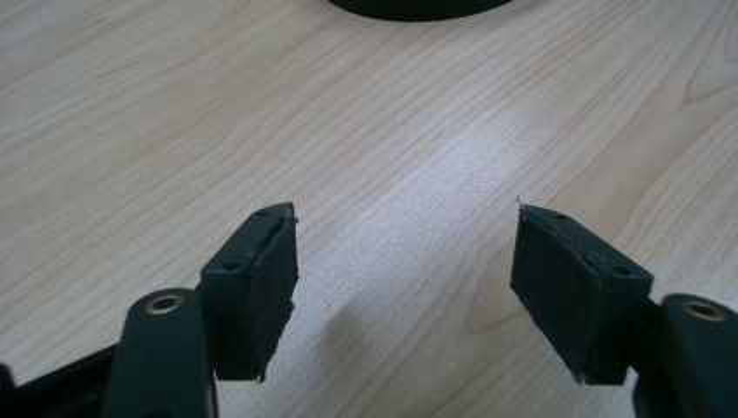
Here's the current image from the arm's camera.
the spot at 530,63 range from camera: 17.0 cm.
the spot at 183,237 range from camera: 14.5 cm.
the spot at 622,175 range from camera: 13.5 cm.
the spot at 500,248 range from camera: 12.7 cm.
